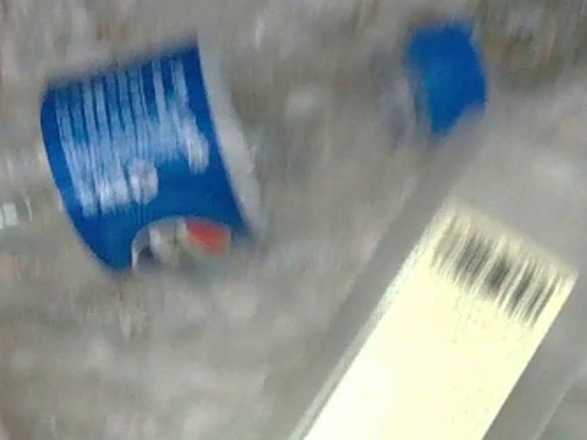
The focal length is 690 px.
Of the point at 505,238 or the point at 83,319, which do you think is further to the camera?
the point at 83,319

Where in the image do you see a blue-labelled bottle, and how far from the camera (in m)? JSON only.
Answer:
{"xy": [145, 157], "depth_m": 0.173}

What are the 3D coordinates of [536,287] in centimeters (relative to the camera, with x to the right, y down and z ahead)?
(5.3, 1.5, 14.6)

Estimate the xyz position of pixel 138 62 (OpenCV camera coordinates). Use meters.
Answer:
(-0.039, -0.040, 0.182)

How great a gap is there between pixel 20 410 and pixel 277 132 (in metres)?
0.121

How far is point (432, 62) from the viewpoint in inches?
7.34

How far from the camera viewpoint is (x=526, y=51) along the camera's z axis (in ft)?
0.704

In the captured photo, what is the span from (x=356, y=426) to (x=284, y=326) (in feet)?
0.231

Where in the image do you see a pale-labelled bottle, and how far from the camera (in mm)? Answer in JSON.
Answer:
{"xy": [411, 421], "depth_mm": 145}

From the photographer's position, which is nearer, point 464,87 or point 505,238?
point 505,238

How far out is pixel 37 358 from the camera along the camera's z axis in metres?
0.228

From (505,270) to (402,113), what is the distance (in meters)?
0.085

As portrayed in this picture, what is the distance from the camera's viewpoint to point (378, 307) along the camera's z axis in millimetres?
152

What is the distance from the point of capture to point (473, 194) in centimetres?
15.3

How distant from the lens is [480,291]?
147 mm

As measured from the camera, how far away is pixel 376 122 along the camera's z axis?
0.721ft

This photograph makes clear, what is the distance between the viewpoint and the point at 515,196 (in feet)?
0.498

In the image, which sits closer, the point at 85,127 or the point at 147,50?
the point at 85,127

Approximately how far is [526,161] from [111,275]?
0.137 meters
